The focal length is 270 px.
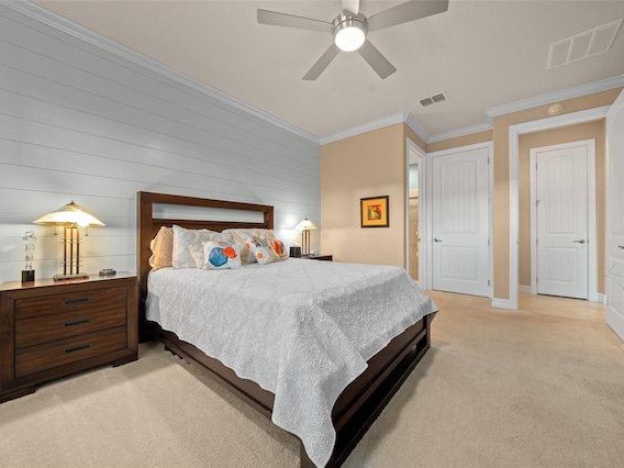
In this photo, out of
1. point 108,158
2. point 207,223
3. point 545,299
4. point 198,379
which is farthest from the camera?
point 545,299

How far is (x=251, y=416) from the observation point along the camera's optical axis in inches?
61.7

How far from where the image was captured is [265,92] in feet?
11.1

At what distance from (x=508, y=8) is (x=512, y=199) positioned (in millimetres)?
2325

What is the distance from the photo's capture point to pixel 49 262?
2.29m

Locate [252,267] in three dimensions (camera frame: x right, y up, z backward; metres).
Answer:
(-0.56, -0.32, -2.60)

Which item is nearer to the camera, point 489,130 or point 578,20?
point 578,20

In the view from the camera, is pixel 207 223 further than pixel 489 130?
No

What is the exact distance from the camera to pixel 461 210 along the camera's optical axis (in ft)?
14.7

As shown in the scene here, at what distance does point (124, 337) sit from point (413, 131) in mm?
4559

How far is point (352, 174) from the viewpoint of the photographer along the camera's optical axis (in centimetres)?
450

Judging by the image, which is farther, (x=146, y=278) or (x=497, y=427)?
(x=146, y=278)

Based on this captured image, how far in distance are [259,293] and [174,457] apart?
2.74ft

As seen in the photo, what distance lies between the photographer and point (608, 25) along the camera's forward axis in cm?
211

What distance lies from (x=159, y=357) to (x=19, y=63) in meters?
2.55

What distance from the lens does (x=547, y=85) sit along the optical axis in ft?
9.90

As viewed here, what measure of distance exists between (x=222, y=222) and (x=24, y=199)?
166 centimetres

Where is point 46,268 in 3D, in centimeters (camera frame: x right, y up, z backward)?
(-211, -28, -227)

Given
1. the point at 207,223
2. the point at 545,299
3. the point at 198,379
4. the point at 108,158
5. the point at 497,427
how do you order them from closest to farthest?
the point at 497,427, the point at 198,379, the point at 108,158, the point at 207,223, the point at 545,299

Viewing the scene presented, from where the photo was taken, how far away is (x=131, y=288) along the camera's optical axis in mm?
2301

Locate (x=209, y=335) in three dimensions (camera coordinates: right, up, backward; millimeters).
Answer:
(-651, -651, -1756)

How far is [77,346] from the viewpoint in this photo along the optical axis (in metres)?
2.06

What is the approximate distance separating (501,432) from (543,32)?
3.14 metres
